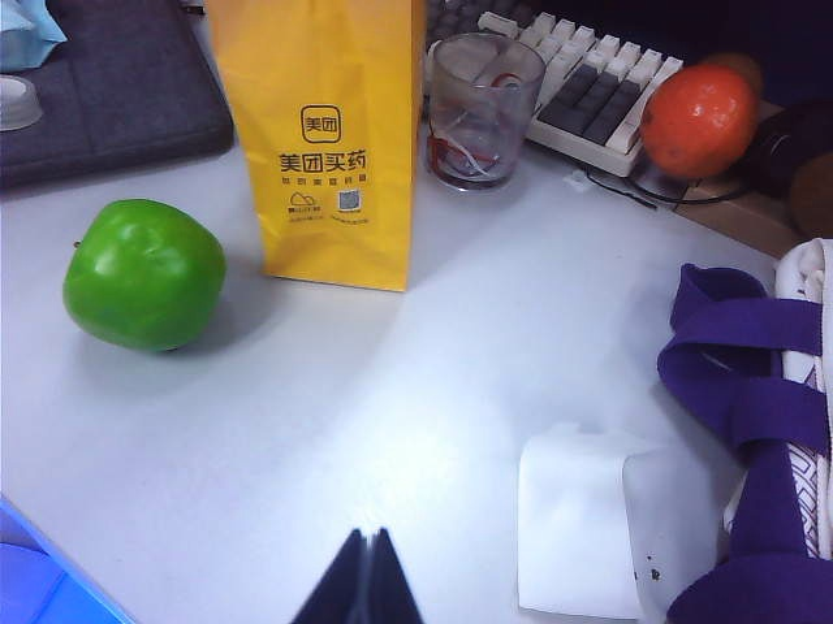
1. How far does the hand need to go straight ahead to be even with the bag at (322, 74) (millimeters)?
approx. 227 mm
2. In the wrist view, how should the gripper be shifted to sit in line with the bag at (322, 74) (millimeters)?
left by 43 mm / up by 31 mm
